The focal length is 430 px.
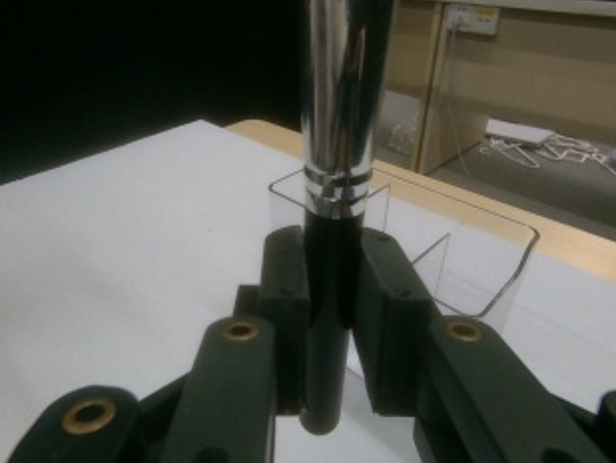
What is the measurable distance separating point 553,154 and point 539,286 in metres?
2.005

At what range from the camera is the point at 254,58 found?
1248 mm

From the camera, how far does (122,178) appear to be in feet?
1.523

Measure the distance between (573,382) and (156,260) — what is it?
29.9 centimetres

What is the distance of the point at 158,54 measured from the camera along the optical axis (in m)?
1.016

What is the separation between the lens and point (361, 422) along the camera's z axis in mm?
235

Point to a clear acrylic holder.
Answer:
[471,240]

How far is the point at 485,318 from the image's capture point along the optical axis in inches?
7.30

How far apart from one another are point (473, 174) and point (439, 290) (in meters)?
1.759

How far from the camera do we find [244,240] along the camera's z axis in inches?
14.76

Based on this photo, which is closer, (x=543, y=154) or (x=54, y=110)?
(x=54, y=110)

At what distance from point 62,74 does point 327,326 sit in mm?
983

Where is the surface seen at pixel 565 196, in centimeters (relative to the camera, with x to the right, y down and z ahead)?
(100.5, -13.7, 174.1)

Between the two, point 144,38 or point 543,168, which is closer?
point 144,38

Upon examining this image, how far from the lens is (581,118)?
1413 mm

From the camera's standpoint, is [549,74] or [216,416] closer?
[216,416]

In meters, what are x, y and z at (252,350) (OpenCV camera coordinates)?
(-0.008, 0.017, 0.062)

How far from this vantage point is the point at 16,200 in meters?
0.424
